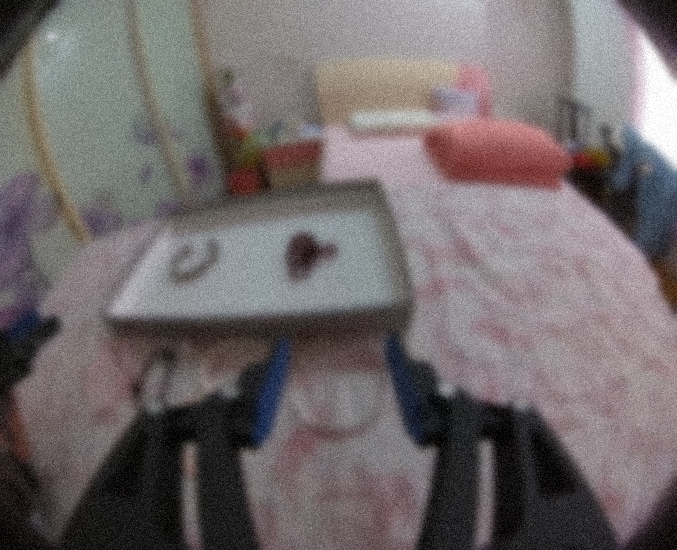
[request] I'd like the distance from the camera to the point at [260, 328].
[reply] Approximately 18.7 centimetres.
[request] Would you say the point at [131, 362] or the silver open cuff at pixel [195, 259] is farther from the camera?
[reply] The silver open cuff at pixel [195, 259], I'd say.
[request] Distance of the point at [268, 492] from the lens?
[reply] It's 11.5 centimetres away.
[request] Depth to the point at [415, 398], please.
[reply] It's about 7.2 centimetres away.
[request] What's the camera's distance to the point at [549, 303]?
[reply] Somewhere near 18.5 centimetres.
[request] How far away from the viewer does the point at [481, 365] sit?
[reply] 16.1 centimetres from the camera.
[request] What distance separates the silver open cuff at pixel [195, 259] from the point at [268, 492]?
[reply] That's roughly 27.6 centimetres.
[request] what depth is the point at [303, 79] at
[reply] Somewhere near 166.9 centimetres.
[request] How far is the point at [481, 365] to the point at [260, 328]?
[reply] Best guess: 16.6 centimetres.
